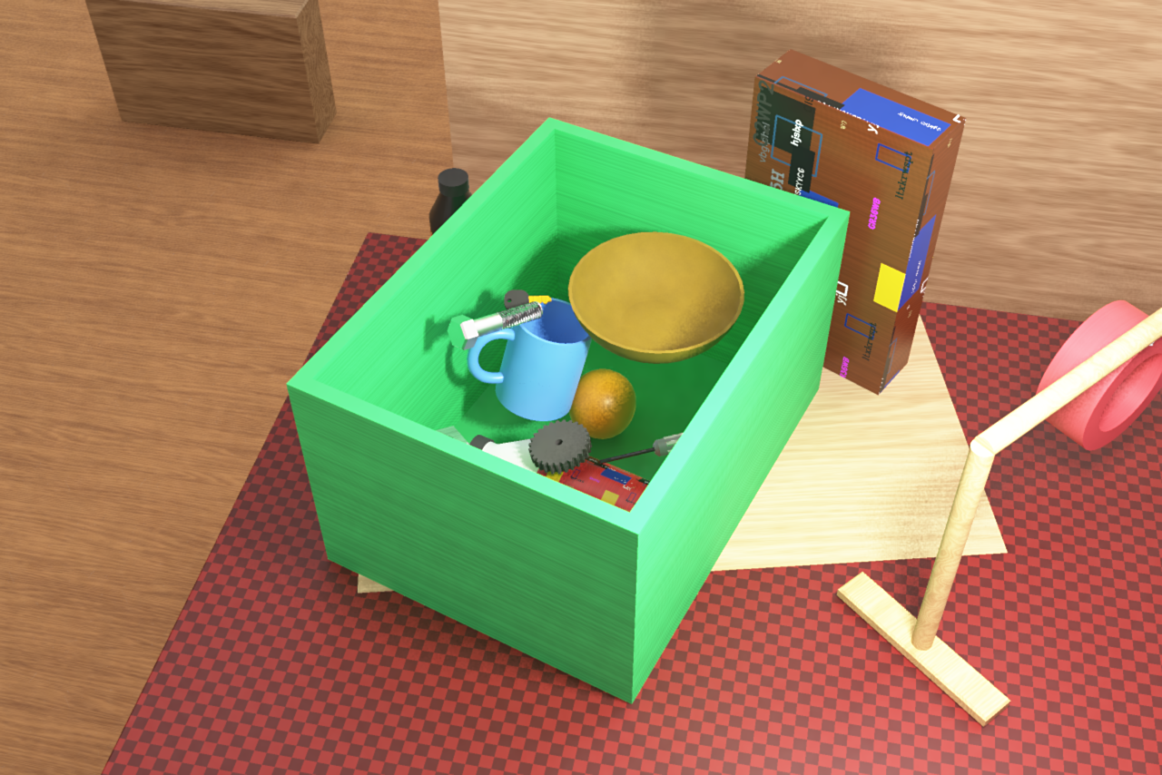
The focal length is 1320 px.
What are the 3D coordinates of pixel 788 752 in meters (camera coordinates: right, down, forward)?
(0.161, 0.284, 1.026)

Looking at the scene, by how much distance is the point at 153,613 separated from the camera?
1997 millimetres

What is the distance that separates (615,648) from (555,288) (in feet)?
1.53

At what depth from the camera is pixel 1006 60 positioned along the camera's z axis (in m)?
1.56

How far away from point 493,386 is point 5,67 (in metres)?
2.28

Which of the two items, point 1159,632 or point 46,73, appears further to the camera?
point 46,73

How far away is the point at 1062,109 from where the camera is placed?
1592mm

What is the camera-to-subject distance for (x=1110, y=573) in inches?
45.01

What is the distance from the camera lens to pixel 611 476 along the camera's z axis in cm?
112.9

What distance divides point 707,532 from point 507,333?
246 mm

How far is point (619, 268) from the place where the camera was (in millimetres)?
1211

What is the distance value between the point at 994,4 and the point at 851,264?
1.633 feet

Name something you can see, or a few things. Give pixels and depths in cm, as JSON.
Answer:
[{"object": "bolt", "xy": [477, 328], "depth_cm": 110.7}, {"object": "mug", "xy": [537, 363], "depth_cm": 115.1}]

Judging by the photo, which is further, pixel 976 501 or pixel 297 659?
pixel 297 659

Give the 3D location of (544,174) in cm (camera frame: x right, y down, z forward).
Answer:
(-3.5, -20.1, 124.6)

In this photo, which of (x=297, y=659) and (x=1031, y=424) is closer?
(x=1031, y=424)

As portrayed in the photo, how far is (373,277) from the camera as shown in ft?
4.67

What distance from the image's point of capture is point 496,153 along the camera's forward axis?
5.935ft
